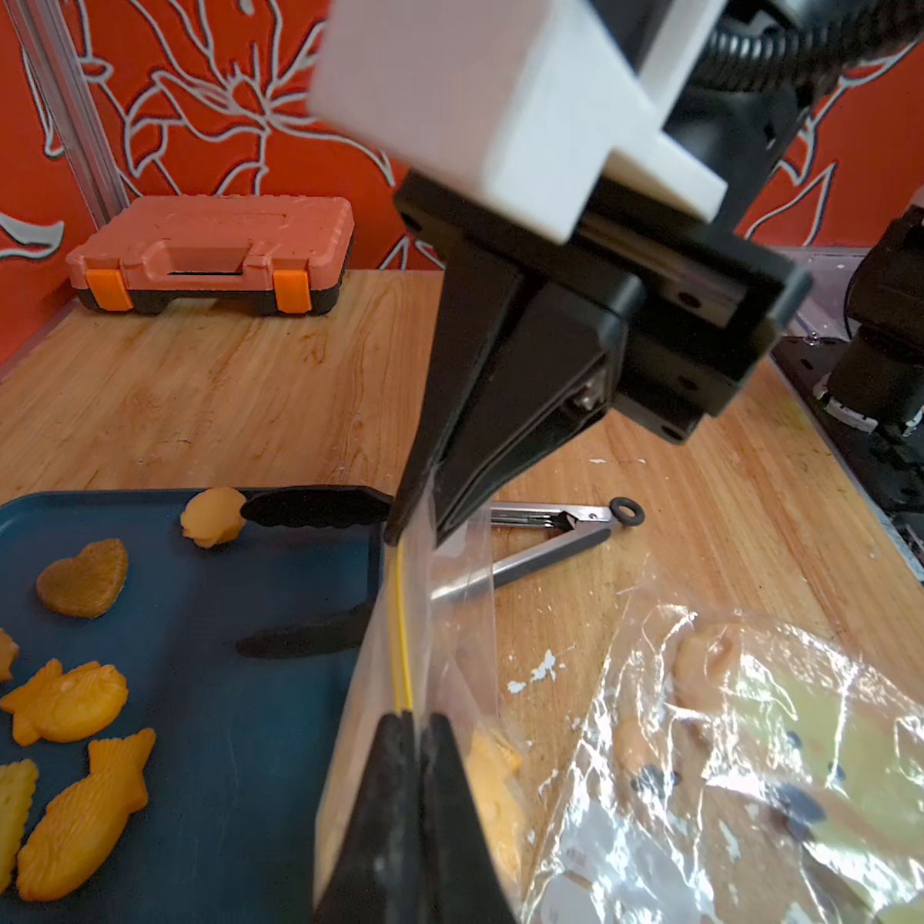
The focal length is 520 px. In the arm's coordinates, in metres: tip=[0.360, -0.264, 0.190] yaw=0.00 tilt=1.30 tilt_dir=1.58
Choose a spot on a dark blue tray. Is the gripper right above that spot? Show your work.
Dark blue tray: pixel (215, 855)
Going straight down, the gripper lands at: (422, 739)
Offset right in the image ≈ -0.097 m
Offset up in the image ≈ 0.018 m, ignoring height (the point only appears below the landing spot because of the viewpoint)
Image right, in the arm's axes = (cos(yaw), sin(yaw)) = (cos(0.00), sin(0.00)) = (1.000, 0.000)
Image up, in the arm's axes = (-sin(yaw), cos(yaw)) = (0.000, 1.000)
Move = offset right × image right + offset up × image up = -0.097 × (1.000, 0.000) + 0.018 × (0.000, 1.000) = (-0.097, 0.018) m
New position = tip + move = (0.360, -0.264) + (-0.097, 0.018) = (0.263, -0.246) m
Distance to move = √((-0.097)² + 0.018²) = 0.099 m
Lined up (within 0.02 m)? 0.099 ≥ 0.02, so no
